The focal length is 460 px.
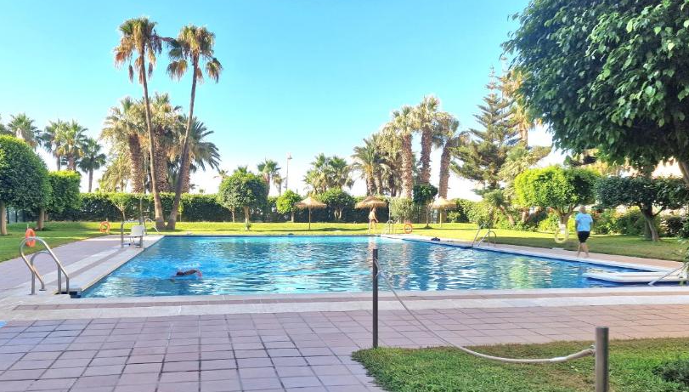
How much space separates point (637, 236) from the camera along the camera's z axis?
20.8 metres

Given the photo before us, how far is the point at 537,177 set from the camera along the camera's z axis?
74.2 feet

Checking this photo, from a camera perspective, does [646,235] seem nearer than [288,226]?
Yes

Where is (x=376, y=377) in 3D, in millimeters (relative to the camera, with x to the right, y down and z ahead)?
(245, 1429, 3698)

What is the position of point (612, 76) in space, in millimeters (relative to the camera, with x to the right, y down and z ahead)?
(1785, -801, 3194)

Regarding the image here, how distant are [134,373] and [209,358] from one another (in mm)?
669

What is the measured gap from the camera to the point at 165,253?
53.2 feet

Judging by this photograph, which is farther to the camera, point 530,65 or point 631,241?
point 631,241

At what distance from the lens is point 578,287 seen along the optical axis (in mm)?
9848

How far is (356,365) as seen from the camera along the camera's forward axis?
4.03m

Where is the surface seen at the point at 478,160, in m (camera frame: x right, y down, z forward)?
(11.40, -3.09, 40.17)

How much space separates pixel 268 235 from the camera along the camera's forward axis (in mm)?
24246

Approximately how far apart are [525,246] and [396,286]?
925 cm

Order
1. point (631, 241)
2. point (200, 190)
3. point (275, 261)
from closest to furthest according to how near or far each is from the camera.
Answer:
1. point (275, 261)
2. point (631, 241)
3. point (200, 190)

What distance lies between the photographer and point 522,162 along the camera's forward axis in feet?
114

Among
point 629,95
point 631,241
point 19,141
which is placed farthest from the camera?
point 19,141

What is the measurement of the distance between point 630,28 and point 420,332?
3.65 m

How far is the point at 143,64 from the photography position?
25292mm

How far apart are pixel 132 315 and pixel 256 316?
1598 millimetres

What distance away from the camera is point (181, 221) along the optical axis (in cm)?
3426

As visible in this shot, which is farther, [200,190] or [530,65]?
[200,190]

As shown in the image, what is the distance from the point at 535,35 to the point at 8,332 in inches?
242

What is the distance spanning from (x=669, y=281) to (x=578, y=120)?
7.84 m
